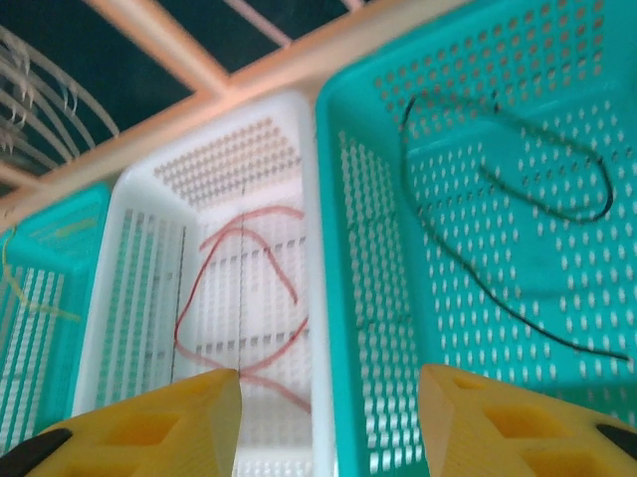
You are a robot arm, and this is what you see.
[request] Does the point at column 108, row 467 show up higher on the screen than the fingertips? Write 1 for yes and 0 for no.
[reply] 0
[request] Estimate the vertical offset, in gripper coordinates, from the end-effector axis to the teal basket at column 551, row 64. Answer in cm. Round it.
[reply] up 6cm
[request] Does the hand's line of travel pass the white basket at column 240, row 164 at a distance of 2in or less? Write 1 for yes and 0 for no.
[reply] 0
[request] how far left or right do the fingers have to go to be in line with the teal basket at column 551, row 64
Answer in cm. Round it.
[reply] right 18cm
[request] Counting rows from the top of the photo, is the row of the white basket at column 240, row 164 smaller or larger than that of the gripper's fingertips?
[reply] smaller
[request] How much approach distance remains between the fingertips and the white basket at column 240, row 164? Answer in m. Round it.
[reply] 0.35m
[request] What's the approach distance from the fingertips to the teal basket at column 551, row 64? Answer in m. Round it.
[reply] 0.27m
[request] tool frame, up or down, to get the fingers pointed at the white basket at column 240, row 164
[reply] down
